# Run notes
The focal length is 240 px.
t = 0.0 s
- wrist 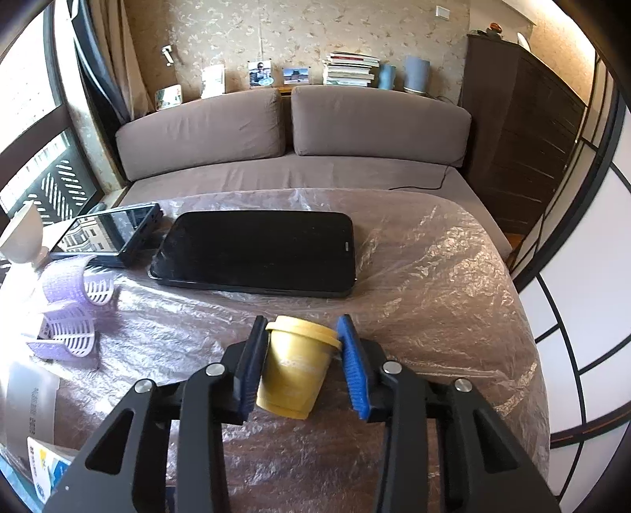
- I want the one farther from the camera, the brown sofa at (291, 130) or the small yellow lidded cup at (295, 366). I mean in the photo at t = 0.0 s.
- The brown sofa.
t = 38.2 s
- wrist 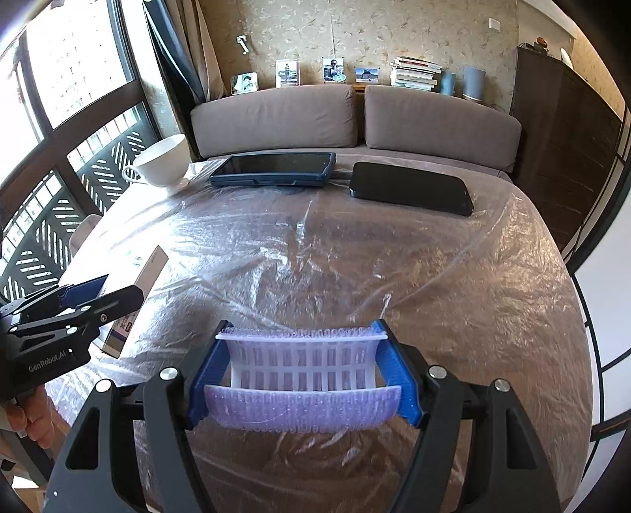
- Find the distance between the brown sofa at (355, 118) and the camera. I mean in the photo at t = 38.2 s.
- 1.094 metres.
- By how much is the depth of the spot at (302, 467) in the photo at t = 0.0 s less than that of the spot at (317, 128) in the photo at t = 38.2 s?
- 1.056 metres.
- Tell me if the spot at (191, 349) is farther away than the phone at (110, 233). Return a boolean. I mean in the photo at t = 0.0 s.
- False
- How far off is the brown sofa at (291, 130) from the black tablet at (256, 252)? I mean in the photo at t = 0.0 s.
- 1.149 metres.
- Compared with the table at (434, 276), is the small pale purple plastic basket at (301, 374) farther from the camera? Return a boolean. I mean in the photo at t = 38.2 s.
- False
